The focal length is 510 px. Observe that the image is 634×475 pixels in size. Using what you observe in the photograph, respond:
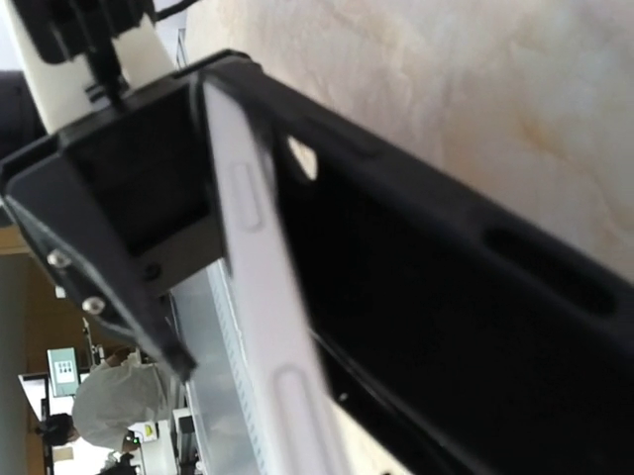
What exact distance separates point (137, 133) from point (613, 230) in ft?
0.446

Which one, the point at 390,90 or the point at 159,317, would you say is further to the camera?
the point at 390,90

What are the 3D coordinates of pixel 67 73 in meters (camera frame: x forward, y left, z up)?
(0.157, 0.083, 0.056)

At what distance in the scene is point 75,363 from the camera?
360.3 centimetres

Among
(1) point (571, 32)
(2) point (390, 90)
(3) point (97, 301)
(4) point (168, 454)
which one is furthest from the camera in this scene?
(4) point (168, 454)

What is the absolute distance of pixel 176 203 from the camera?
6.89 inches

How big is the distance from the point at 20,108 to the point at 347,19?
14.9cm

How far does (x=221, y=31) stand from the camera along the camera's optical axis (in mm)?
431

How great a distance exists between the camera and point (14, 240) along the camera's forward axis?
63.01 inches

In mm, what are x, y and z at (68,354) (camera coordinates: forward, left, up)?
(3604, 1866, -899)

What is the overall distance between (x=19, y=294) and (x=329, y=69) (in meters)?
4.533

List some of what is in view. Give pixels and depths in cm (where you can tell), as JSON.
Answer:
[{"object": "phone", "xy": [268, 298], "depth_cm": 6.9}, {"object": "black case", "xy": [446, 298]}]

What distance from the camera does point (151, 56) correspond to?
6.68 inches

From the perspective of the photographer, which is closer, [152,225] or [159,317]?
[159,317]

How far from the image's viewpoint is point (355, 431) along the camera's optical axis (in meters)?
0.236

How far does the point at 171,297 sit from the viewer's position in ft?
2.956

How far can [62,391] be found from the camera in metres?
3.523

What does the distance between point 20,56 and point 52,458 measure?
3941 mm
